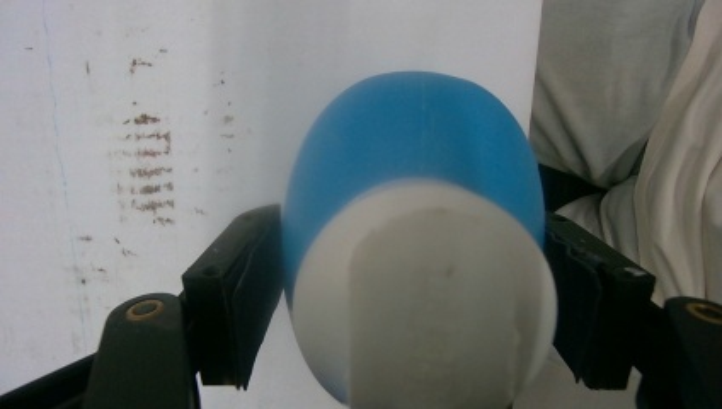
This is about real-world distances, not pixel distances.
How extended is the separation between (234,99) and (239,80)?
0.039 feet

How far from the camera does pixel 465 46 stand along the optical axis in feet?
0.695

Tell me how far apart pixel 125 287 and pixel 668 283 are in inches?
16.86

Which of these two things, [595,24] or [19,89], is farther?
[595,24]

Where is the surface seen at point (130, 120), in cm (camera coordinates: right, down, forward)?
(-14.7, -5.4, 23.5)

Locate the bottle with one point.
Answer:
(414, 230)

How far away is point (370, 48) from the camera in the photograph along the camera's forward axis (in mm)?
216

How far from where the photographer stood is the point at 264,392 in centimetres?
26.1

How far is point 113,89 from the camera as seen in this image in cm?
23.2

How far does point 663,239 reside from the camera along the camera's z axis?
306mm

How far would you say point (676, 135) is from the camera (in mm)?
301

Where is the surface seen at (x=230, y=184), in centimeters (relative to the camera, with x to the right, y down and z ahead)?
(-8.3, -1.2, 23.7)

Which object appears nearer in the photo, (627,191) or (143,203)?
(143,203)

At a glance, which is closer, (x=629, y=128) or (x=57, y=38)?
(x=57, y=38)

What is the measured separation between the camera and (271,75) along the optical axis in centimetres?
22.3

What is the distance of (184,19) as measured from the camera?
22.1cm

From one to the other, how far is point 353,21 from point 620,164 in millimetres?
305

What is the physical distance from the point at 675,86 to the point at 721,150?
0.064 metres
